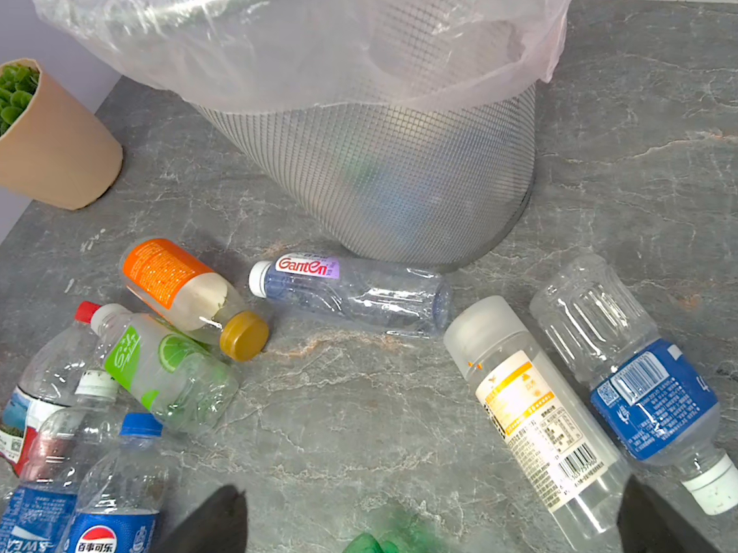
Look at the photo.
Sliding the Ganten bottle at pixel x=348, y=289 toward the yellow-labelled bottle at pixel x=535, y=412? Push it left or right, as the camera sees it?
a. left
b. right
b
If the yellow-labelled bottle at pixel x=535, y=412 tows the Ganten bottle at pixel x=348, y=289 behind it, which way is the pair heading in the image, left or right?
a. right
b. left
a
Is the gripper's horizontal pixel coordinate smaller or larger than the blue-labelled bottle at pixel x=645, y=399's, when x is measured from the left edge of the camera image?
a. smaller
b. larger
a
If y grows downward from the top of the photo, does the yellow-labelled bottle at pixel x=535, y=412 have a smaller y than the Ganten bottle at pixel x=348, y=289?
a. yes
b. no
b
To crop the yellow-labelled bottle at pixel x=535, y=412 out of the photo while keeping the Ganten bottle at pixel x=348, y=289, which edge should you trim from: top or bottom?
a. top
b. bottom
b
